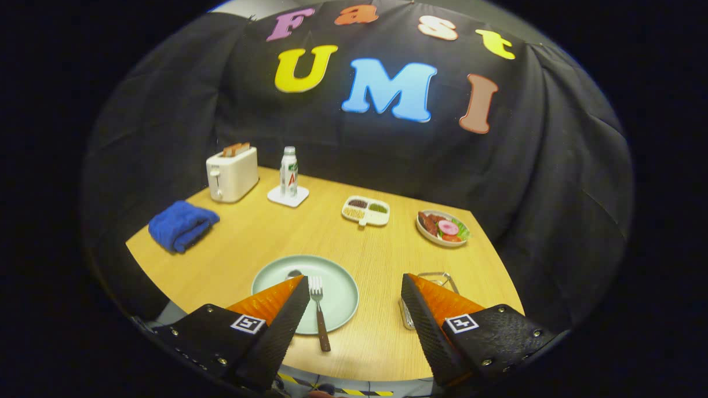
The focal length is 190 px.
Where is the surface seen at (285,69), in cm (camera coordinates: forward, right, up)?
(67.2, -33.5, 73.5)

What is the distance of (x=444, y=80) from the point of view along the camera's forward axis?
1.853 ft

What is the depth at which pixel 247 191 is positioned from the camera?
65.9cm

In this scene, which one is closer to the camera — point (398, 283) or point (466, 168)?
point (398, 283)

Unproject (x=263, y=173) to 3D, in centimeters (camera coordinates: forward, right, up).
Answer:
(89.1, -46.1, 15.2)

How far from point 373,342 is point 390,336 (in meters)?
0.03

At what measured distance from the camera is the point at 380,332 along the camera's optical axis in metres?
0.25

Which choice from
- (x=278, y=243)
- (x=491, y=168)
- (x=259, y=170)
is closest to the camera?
(x=278, y=243)

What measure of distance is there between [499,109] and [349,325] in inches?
39.26

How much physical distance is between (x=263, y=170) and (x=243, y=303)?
3.225ft

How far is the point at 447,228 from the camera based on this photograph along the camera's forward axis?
0.57 metres

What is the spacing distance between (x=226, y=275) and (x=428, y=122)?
2.854 ft

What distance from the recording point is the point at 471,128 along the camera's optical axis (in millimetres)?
632

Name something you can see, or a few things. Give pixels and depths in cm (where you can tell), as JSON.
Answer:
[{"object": "wire cutlery holder", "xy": [436, 277]}, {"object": "bottle", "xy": [289, 171], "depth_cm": 60.5}, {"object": "snack tray", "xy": [365, 211], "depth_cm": 64.4}, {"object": "pale green plate", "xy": [340, 289], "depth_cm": 33.5}, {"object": "small wooden table", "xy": [378, 335], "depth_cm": 24.5}, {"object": "blue towel", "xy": [182, 225]}]

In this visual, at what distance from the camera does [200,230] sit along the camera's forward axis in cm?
36.8

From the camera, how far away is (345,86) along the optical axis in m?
0.67

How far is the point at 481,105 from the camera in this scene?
0.57m

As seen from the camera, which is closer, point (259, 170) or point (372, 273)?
point (372, 273)
